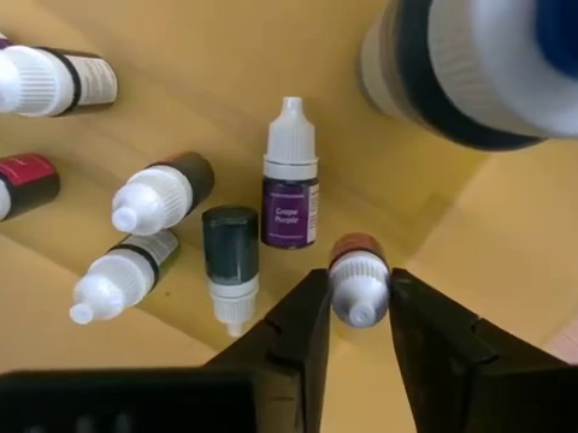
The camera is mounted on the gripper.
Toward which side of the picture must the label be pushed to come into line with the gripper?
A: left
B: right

B

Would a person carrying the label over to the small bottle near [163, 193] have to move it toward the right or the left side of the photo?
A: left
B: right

A

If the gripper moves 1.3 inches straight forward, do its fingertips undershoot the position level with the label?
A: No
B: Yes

A

